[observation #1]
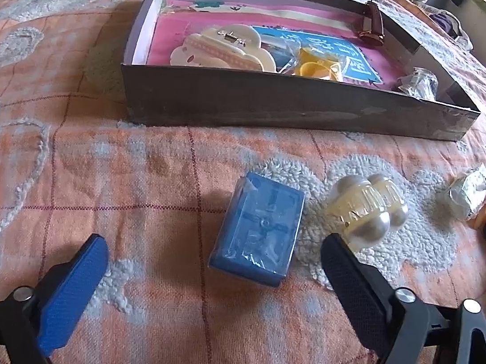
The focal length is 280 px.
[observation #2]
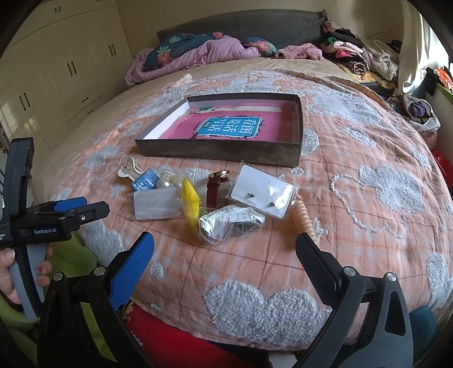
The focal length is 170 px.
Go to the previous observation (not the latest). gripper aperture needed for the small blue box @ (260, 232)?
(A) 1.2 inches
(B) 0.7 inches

(A)

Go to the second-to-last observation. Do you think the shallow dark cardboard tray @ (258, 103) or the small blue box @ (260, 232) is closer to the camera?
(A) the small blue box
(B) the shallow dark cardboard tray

(A)

